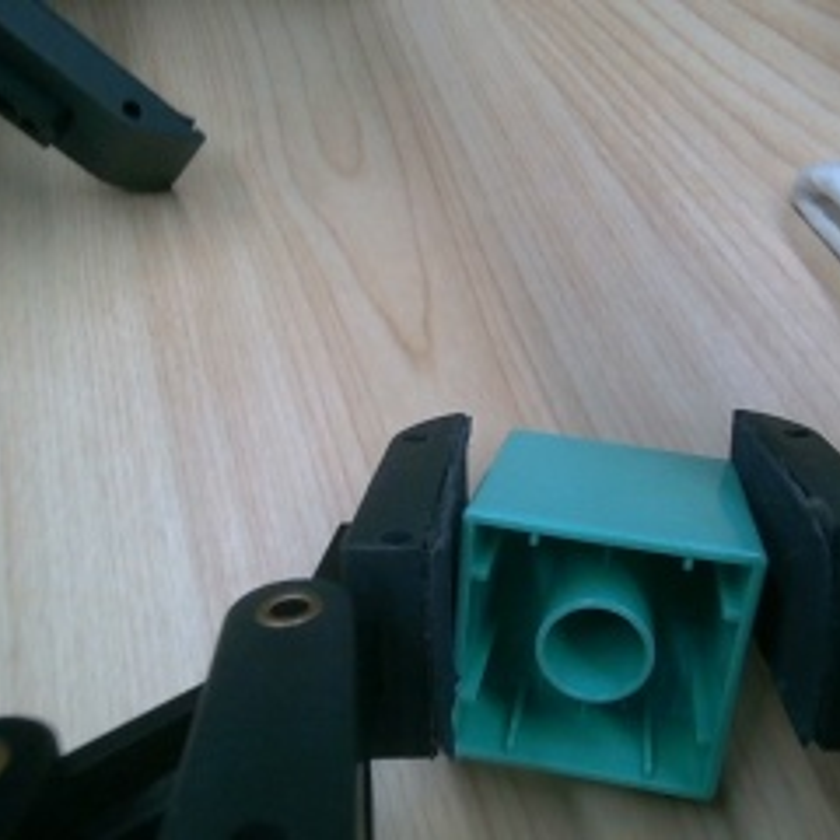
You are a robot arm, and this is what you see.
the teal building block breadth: 2.8 cm
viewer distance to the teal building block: 7.3 cm
